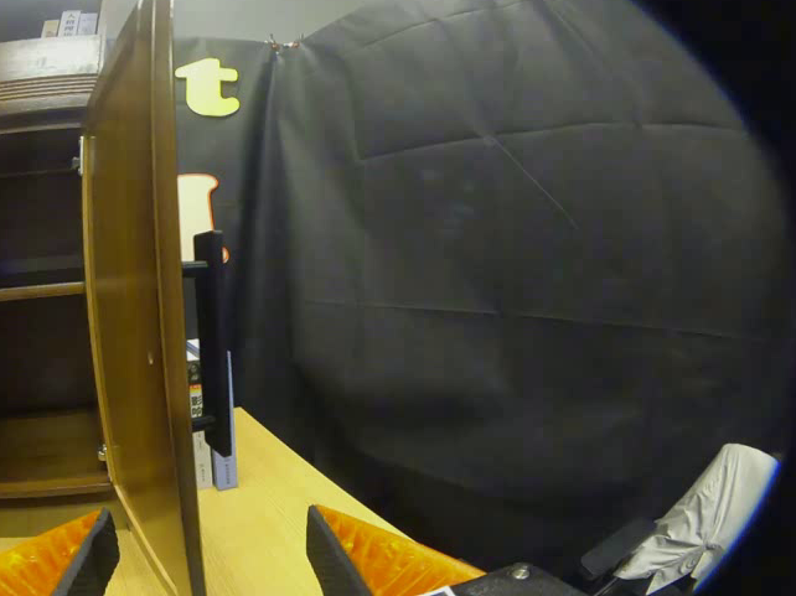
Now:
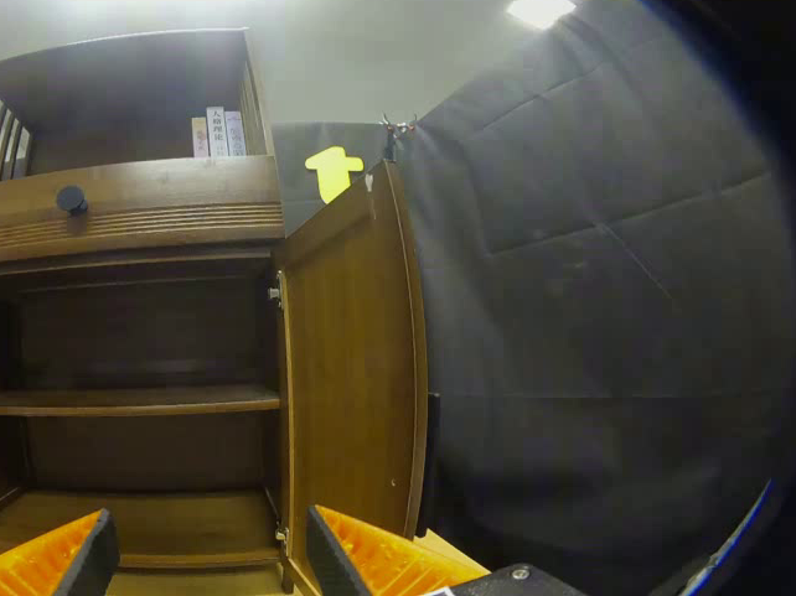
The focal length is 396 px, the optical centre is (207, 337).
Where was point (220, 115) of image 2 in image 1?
[75, 17]
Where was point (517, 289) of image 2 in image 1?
[389, 196]
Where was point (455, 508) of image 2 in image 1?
[333, 433]
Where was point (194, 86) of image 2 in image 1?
out of view
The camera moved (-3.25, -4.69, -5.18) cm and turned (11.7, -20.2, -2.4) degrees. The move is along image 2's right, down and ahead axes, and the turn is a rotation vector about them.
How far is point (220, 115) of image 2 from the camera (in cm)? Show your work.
In image 1: (75, 17)
Lens distortion: too large to triangulate
Estimated depth ≈ 60.5 cm
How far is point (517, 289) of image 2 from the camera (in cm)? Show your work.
In image 1: (389, 196)
Lens distortion: too large to triangulate
Estimated depth ≈ 52.7 cm
